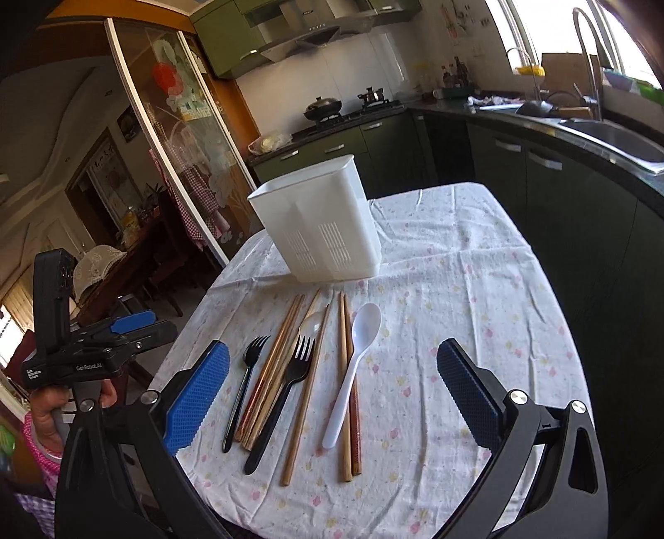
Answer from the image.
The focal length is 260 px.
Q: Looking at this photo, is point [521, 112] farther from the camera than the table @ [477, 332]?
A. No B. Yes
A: B
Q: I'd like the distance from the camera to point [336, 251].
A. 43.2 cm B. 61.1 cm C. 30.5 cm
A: C
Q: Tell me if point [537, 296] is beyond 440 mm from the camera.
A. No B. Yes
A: A
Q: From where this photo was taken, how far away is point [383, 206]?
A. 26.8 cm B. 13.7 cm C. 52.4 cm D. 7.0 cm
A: C
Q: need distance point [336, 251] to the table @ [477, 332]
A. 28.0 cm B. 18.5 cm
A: B
